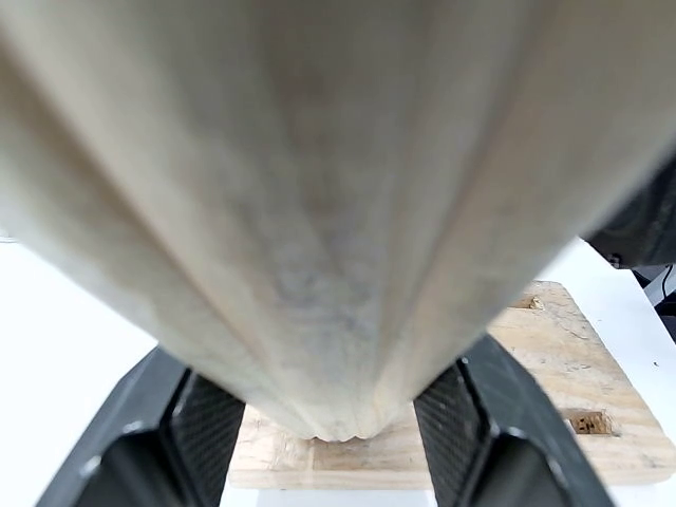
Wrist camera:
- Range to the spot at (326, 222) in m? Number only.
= 0.039
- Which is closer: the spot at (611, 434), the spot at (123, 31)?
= spot at (123, 31)
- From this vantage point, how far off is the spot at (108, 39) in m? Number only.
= 0.030
